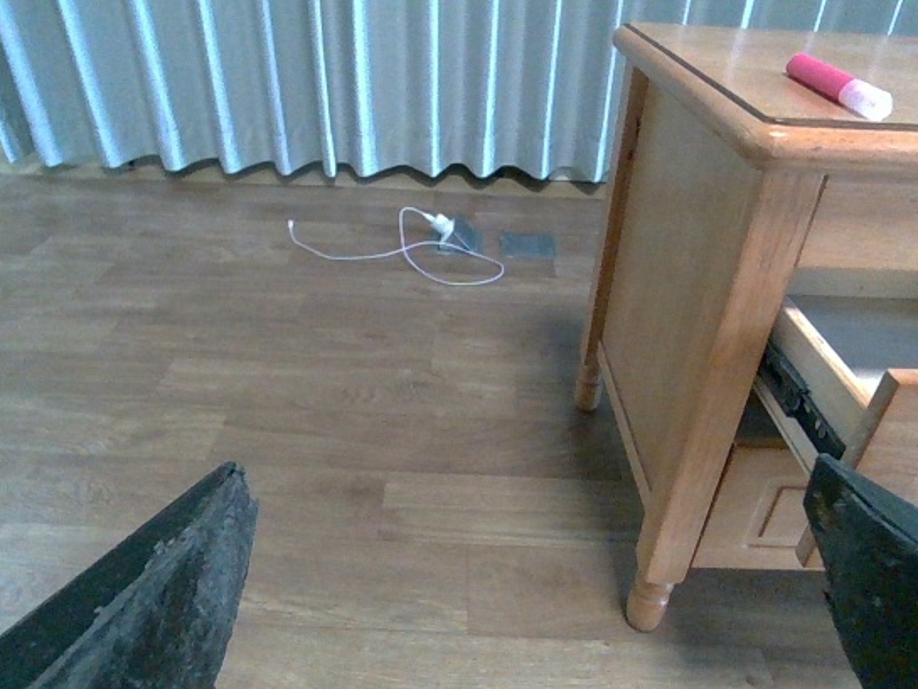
gripper translation to the pink marker	Right: 8.9 in / up: 0.2 in / forward: 14.4 in.
the drawer @ column 896, row 371 offset left or right of the jaws	Right: 8.3 in.
the drawer @ column 896, row 371 forward distance from tips along the approach axis	8.1 in.
